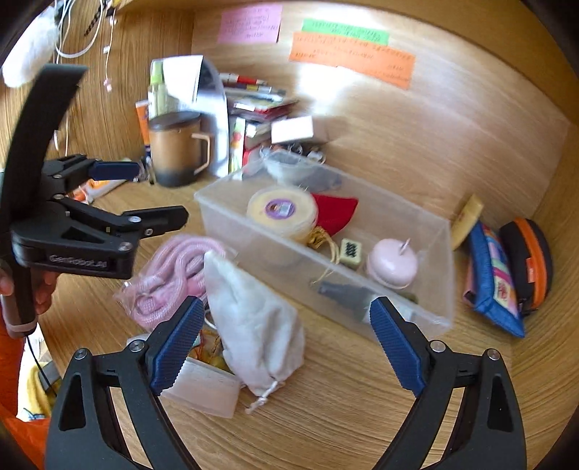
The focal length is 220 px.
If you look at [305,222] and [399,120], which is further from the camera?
[399,120]

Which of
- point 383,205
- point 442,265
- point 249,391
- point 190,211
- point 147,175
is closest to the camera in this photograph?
point 249,391

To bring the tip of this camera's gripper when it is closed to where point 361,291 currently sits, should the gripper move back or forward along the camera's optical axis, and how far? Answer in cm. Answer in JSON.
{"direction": "forward", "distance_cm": 2.8}

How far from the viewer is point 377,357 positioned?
0.595 ft

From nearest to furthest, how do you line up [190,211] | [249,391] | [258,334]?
[258,334], [249,391], [190,211]

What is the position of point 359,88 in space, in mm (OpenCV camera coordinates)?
(120, -248, 286)

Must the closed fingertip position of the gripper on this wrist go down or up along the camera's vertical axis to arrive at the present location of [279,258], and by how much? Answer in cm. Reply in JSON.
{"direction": "up", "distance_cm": 2.1}

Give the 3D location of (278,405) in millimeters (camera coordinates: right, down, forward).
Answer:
(-6, 132, 143)

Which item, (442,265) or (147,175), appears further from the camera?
(147,175)

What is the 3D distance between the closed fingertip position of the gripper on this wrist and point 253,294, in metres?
0.023

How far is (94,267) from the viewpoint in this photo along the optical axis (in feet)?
0.274

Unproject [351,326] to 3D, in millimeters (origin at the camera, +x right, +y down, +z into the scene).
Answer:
(63, 82, 197)

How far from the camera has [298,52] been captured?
11.25 inches

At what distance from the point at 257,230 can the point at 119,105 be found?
0.411m

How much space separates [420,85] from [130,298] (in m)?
0.454

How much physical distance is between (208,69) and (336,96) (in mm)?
211

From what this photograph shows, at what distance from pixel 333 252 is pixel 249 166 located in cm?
14.3

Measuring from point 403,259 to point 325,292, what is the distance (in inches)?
4.03

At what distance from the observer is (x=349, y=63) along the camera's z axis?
26.4 cm

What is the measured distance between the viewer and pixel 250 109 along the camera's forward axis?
282 millimetres

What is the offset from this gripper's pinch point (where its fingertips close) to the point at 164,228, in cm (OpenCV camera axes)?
(-8.1, -4.4, 0.3)

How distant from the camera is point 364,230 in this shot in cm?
30.2

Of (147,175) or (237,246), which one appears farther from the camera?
(147,175)

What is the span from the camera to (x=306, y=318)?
0.207m

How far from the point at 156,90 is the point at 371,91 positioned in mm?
360

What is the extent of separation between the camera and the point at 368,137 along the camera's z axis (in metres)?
0.332

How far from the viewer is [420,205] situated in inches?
13.71
